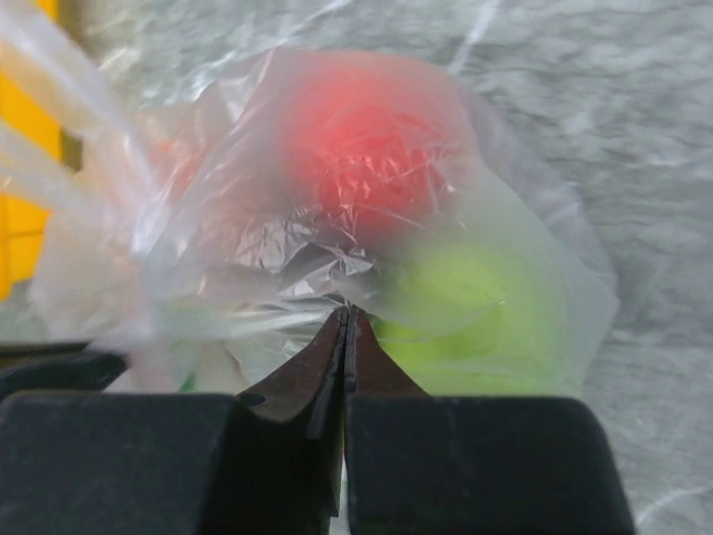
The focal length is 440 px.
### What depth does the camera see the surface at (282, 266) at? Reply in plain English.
The surface at (282, 266) appears at a camera distance of 21.0 centimetres.

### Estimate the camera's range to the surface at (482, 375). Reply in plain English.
In camera coordinates, the surface at (482, 375) has a depth of 22.4 centimetres.

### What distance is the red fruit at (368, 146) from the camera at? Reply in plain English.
From the lens, the red fruit at (368, 146) is about 21.9 centimetres away.

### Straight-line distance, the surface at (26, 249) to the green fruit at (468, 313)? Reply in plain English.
The segment joining the surface at (26, 249) and the green fruit at (468, 313) has a length of 31.5 centimetres.

